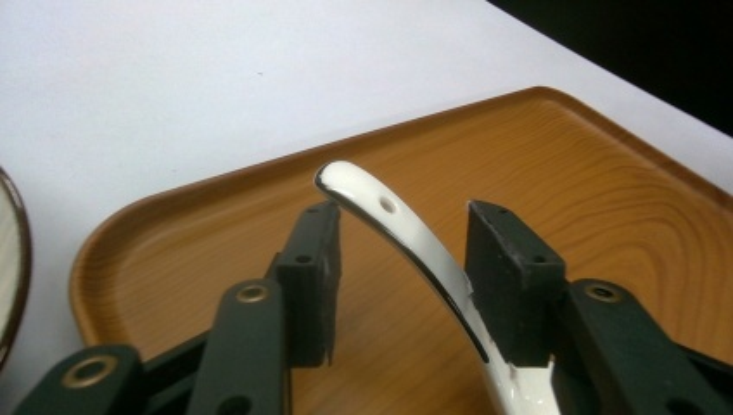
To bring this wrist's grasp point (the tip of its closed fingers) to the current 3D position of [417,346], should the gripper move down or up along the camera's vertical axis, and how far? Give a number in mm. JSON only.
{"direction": "down", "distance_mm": 43}

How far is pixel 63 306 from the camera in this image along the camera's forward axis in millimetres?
114

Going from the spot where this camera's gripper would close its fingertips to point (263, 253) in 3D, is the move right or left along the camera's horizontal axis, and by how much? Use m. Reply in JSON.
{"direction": "left", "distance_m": 0.049}

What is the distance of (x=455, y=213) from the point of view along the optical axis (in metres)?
0.19

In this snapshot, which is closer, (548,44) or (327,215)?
(327,215)

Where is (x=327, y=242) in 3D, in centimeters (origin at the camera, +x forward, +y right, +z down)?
(7.8, -0.8, 0.8)

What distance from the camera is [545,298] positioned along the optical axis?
0.07 m

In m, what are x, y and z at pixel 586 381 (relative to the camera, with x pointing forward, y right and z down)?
(0.062, 0.037, 0.029)

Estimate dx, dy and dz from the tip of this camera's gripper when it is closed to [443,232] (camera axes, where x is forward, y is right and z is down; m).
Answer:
(0.066, 0.027, 0.006)

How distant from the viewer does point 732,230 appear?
0.26 m

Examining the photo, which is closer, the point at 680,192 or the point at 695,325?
the point at 695,325

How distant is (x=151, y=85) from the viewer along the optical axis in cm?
19.9

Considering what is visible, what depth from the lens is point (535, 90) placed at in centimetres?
32.6

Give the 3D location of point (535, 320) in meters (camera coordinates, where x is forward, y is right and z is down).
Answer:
(0.072, 0.033, 0.022)

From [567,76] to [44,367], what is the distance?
0.48m

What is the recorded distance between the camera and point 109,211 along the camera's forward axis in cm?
14.1

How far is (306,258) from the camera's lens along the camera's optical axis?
7.1 cm

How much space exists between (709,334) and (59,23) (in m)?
0.39

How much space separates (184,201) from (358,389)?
93 mm

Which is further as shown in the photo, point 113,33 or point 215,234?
point 113,33

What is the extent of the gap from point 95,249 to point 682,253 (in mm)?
298

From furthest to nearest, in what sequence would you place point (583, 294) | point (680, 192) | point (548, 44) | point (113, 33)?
1. point (548, 44)
2. point (680, 192)
3. point (113, 33)
4. point (583, 294)

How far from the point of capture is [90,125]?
168 mm

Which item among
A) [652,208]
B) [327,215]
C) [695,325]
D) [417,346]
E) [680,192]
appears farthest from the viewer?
[680,192]

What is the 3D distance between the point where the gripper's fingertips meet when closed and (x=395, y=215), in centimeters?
2.8

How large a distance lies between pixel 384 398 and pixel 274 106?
16.7 centimetres

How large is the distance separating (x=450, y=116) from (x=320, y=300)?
20.7 cm
